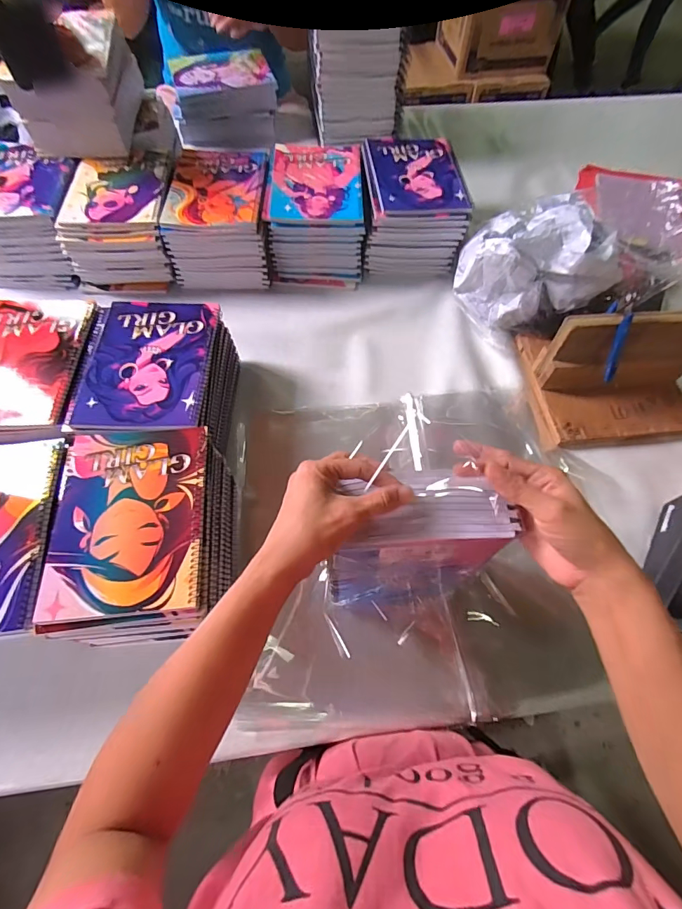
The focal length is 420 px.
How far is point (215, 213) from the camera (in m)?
0.67
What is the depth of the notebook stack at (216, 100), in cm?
88.8
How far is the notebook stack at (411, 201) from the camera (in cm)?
74.9
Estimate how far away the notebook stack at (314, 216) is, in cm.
74.7
